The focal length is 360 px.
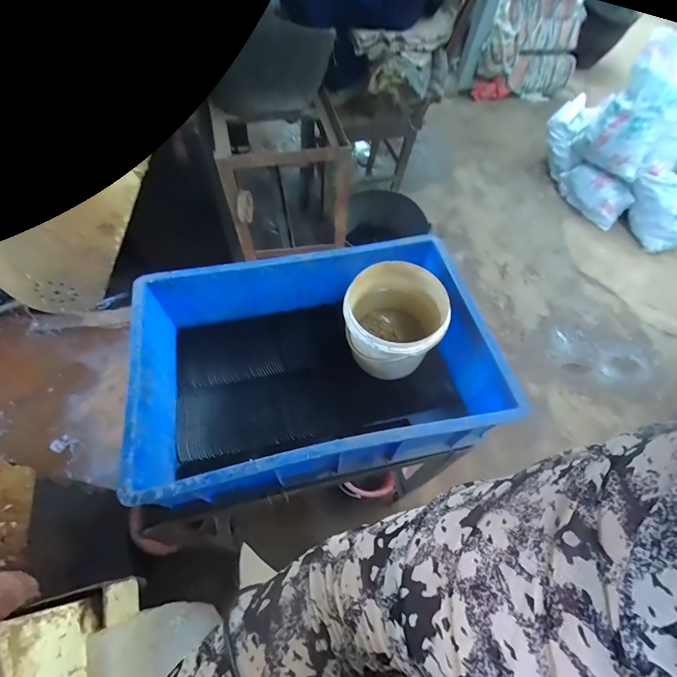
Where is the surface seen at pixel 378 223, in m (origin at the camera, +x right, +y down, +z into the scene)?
(0.178, -0.515, 1.586)

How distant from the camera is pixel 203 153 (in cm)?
100.4

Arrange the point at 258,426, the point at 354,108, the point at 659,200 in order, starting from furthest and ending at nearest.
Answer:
1. the point at 659,200
2. the point at 354,108
3. the point at 258,426

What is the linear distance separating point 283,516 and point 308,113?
129.0 centimetres

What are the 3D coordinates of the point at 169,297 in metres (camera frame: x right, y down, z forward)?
(-0.289, -0.070, 0.608)

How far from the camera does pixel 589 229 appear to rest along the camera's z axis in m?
2.065

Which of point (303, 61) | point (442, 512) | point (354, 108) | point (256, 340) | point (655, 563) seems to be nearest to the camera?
point (655, 563)

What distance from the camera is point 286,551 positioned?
977 mm

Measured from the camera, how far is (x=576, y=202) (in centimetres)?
221.0

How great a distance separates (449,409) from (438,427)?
6.27 inches

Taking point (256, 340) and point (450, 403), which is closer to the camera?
point (450, 403)

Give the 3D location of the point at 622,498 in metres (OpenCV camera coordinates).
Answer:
(0.104, 0.059, 0.130)

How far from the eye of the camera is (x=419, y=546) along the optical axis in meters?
0.180

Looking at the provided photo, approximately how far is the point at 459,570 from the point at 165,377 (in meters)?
0.522

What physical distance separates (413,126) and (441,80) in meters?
0.226

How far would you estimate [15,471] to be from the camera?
59.5 cm

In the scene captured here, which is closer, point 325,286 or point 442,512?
point 442,512

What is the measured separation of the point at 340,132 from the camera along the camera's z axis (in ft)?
3.607

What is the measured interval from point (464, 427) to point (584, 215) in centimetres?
224.7

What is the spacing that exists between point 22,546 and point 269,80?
4.214 feet

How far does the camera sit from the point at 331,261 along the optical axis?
2.044ft

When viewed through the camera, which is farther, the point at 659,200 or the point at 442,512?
the point at 659,200

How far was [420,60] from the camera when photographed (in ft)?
4.007
